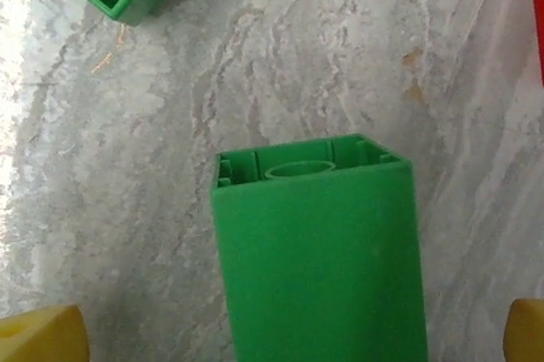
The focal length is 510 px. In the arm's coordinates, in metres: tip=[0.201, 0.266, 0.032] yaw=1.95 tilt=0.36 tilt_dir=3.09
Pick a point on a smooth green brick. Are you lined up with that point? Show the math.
Smooth green brick: at (315, 272)
Spot straight below the gripper: (297, 327)
Offset right in the image ~ 0.001 m
Offset up in the image ~ 0.017 m
Image right, in the arm's axes = (cos(yaw), sin(yaw)) = (cos(1.95), sin(1.95)) = (-0.370, 0.929)
Image up, in the arm's axes = (-sin(yaw), cos(yaw)) = (-0.929, -0.370)
Move = offset right * image right + offset up * image up = 0.001 * (-0.370, 0.929) + 0.017 * (-0.929, -0.370) = (-0.016, -0.005) m
Goal = tip + move = (0.201, 0.266) + (-0.016, -0.005) = (0.185, 0.261) m
Length of the move = sqrt((-0.016)**2 + (-0.005)**2) = 0.017 m
Lined up (within 0.02 m)? 0.017 < 0.02, so yes
